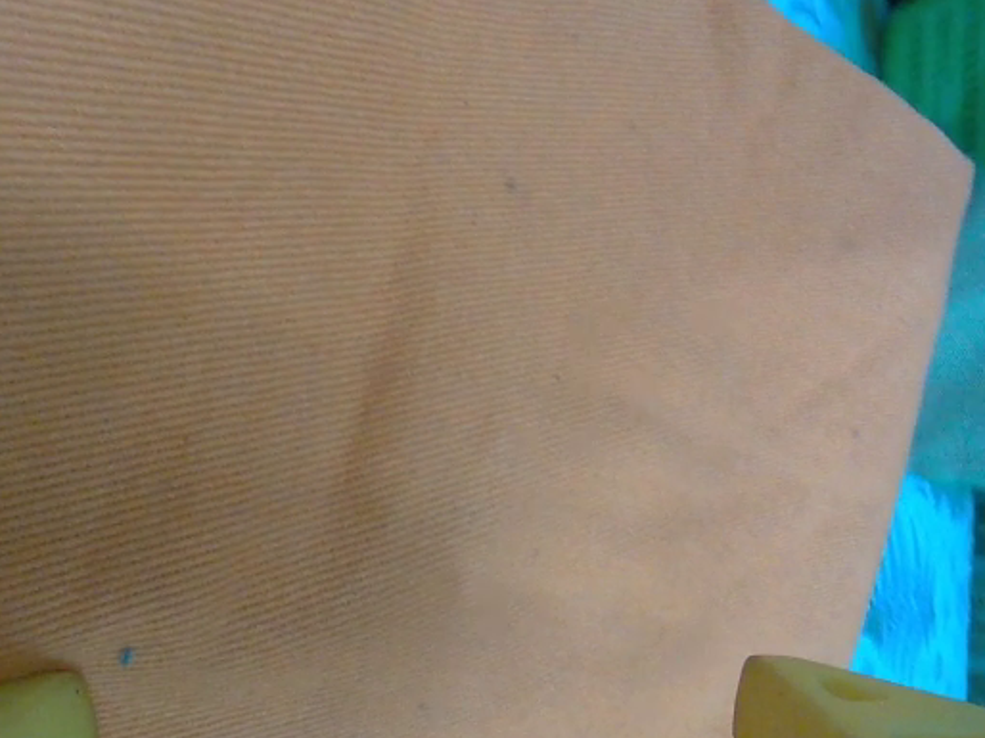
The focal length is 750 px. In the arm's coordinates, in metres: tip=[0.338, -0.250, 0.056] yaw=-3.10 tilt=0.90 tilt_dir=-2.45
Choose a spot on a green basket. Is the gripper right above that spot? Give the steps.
Green basket: at (941, 37)
Where the gripper would land: (286, 662)
Offset right in the image ≈ 0.381 m
Offset up in the image ≈ 0.234 m
Image right, in the arm's axes = (cos(yaw), sin(yaw)) = (cos(-3.10), sin(-3.10)) = (-0.999, -0.042)
Image up, in the arm's axes = (-sin(yaw), cos(yaw)) = (0.042, -0.999)
Move = offset right · image right + offset up · image up = 0.381 · (-0.999, -0.042) + 0.234 · (0.042, -0.999) = (-0.371, -0.250) m
New position = tip + move = (0.338, -0.250) + (-0.371, -0.250) = (-0.033, -0.500) m
Length of the move = √((-0.371)² + (-0.250)²) = 0.447 m
Lined up (within 0.02 m)? 0.447 ≥ 0.02, so no
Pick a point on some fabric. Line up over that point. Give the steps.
Fabric: at (391, 369)
Where the gripper would land: (286, 662)
Offset right in the image ≈ 0.015 m
Offset up in the image ≈ 0.044 m
Image right, in the arm's axes = (cos(yaw), sin(yaw)) = (cos(-3.10), sin(-3.10)) = (-0.999, -0.042)
Image up, in the arm's axes = (-sin(yaw), cos(yaw)) = (0.042, -0.999)
Move = offset right · image right + offset up · image up = 0.015 · (-0.999, -0.042) + 0.044 · (0.042, -0.999) = (-0.013, -0.045) m
New position = tip + move = (0.338, -0.250) + (-0.013, -0.045) = (0.325, -0.295) m
Length of the move = √((-0.013)² + (-0.045)²) = 0.047 m
Lined up before the move (within 0.02 m)? 0.047 ≥ 0.02, so no
